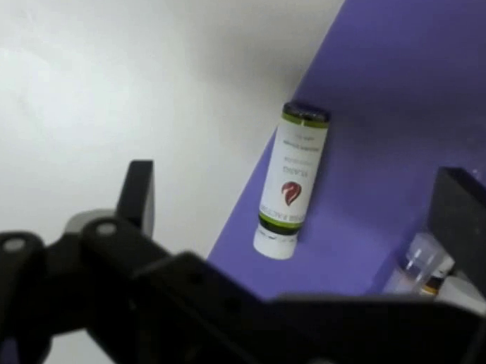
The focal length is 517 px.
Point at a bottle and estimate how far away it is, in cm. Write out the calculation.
Position in the image: (289, 177)
Opposite edges: (270, 257), (308, 106)
Size in the image = √((308 - 270)² + (257 - 106)²) = 156 px
Real size ≈ 8.2 cm
Distance = focal length × real size / size in the image = 517 × 8.2 / 156 = 27.2 cm
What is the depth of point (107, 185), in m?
0.288
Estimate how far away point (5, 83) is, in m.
0.279
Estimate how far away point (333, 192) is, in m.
0.279
